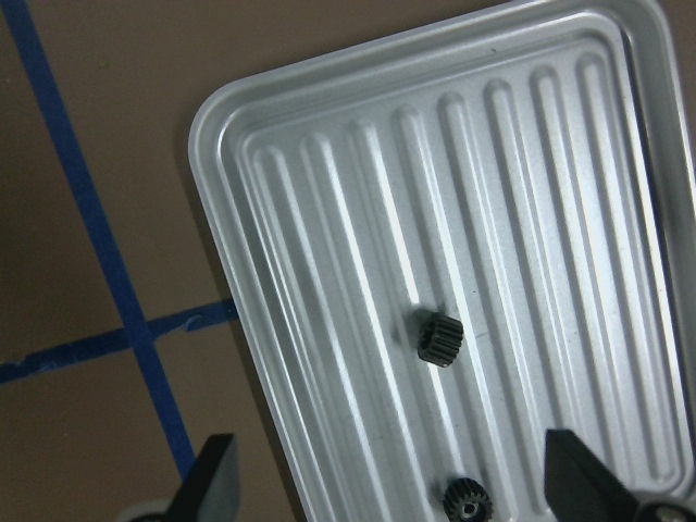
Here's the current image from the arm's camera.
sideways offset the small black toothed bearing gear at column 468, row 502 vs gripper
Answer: 1.7 inches to the right
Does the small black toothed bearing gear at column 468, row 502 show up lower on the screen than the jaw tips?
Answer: yes
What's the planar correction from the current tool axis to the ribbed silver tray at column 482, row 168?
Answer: 1.8 inches to the right / 3.6 inches up
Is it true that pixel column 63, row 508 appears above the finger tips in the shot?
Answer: no
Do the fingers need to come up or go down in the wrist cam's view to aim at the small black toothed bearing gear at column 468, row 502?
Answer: down
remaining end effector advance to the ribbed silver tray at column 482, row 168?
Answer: about 2.8 inches
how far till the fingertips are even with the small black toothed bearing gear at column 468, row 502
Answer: about 2.8 inches
